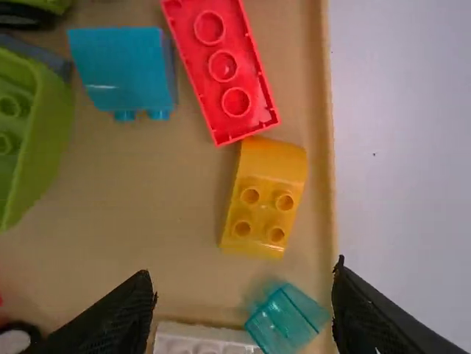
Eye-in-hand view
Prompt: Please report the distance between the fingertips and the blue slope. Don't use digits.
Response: nine centimetres

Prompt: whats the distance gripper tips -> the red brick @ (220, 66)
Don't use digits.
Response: nine centimetres

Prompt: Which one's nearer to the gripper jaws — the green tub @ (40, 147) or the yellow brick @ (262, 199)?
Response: the yellow brick

